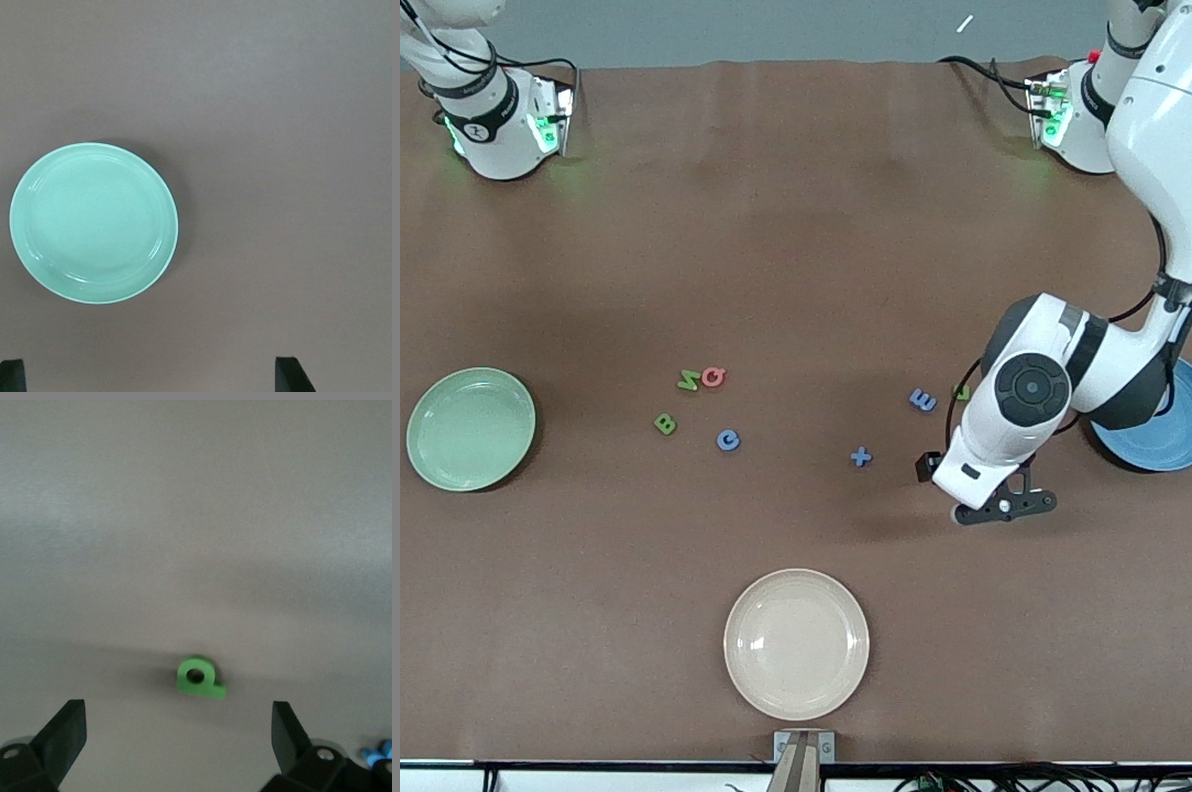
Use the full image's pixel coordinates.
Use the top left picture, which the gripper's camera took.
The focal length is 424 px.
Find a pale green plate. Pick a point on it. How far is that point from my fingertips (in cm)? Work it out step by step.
Where the fingertips would meet: at (150, 365), depth: about 16.4 cm
Pale green plate: at (95, 223), depth: about 51.9 cm
Ahead = object depth - fingertip depth = 51.9 - 16.4 = 35.5 cm
Right of the fingertips: about -9.1 cm
Down from the fingertips: about -4.5 cm
Total distance = sqrt(ahead^2 + right^2 + down^2) = sqrt(35.5^2 + (-9.1)^2 + (-4.5)^2) = 36.9 cm
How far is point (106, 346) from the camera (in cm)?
56.4
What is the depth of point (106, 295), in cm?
52.6
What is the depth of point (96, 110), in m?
0.488
